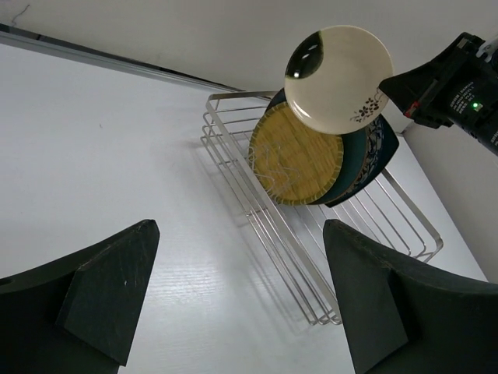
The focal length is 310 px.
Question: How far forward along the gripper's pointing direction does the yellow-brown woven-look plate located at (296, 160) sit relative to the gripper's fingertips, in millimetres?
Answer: It's 288 millimetres.

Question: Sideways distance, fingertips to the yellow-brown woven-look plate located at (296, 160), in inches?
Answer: I'd say 3.3 inches to the right.

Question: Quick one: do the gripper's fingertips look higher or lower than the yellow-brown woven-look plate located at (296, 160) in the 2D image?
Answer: In the 2D image, the gripper's fingertips appear lower than the yellow-brown woven-look plate located at (296, 160).

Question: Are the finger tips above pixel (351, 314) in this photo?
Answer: Yes.

